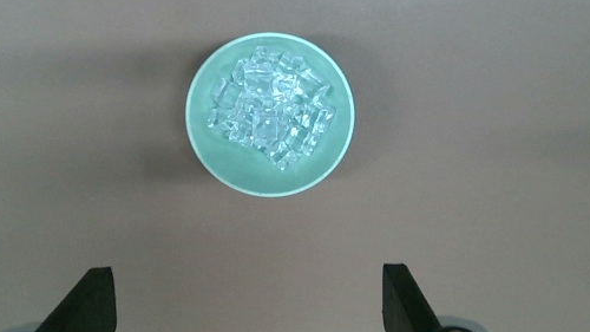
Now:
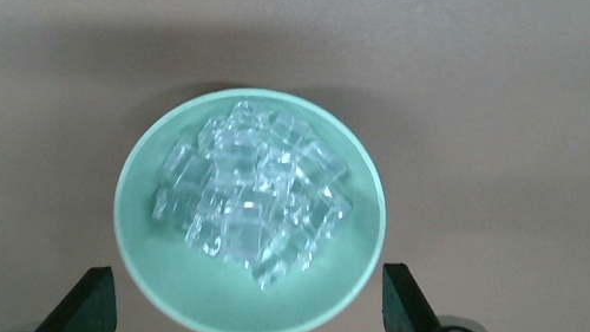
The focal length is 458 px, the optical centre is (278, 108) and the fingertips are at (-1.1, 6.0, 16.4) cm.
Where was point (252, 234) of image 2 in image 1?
[272, 131]
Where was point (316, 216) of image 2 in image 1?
[312, 118]
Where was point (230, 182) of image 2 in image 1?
[255, 97]
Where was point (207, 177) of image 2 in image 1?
[240, 96]
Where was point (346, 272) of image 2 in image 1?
[332, 153]
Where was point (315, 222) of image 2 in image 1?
[311, 122]
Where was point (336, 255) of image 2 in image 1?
[327, 144]
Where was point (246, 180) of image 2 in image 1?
[265, 95]
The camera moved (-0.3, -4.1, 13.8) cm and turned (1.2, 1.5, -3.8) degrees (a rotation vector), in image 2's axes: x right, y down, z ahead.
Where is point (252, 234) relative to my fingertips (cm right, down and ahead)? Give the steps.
Match in image 1: (272, 131)
Lens distortion: small
With the camera's turn undone = (272, 131) rotated by (-1.2, -1.5, 3.8) degrees = (258, 140)
Parallax in y = 140 − 234 = -94 px
Pixels from centre = 140 − 108 = 32 px
Depth = (focal length × move down − pixels from centre × move ahead) / parallax = (458 × (-4.1) − 32 × 13.8) / (-94) = (-1877.8 − 441.6) / (-94) = -2319.4 / (-94) = 24.7 cm
Right of the camera = (x − centre x) × depth / focal length = (252 − 278) × 24.7 / 458 = -1.4 cm
Down from the camera = (y − centre y) × depth / focal length = (234 − 108) × 24.7 / 458 = 6.8 cm
From the fingertips = (right, down, depth) − fingertips = (-1.4, 6.8, 24.7) − (-1.1, 6.0, 16.4) = (-0.3, 0.8, 8.3) cm
Between the fingers? no
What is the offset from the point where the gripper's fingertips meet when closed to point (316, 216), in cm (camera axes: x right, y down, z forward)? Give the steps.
Match in image 1: (312, 118)
Lens distortion: small
With the camera's turn undone = (312, 118) rotated by (-1.2, -1.5, 3.8) degrees = (299, 129)
Parallax in y = 129 − 216 = -87 px
Pixels from centre = 129 − 108 = 21 px
Depth = (focal length × move down − pixels from centre × move ahead) / parallax = (458 × (-4.1) − 21 × 13.8) / (-87) = (-1877.8 − 289.8) / (-87) = -2167.6 / (-87) = 24.9 cm
Right of the camera = (x − centre x) × depth / focal length = (316 − 278) × 24.9 / 458 = 2.1 cm
Down from the camera = (y − centre y) × depth / focal length = (216 − 108) × 24.9 / 458 = 5.9 cm
From the fingertips = (right, down, depth) − fingertips = (2.1, 5.9, 24.9) − (-1.1, 6.0, 16.4) = (3.2, -0.1, 8.5) cm
Between the fingers? no
